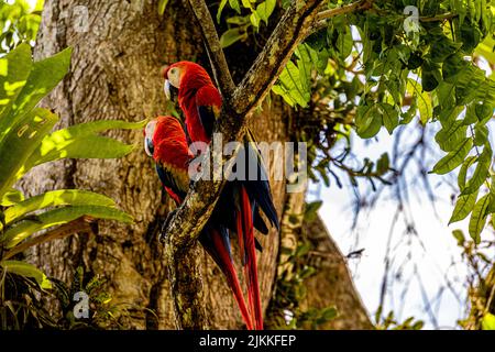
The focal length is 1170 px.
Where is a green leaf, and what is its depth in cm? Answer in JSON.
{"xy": [81, 143], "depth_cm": 319.3}
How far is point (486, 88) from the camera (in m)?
2.751
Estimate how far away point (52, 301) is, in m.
3.450
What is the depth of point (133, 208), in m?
3.599
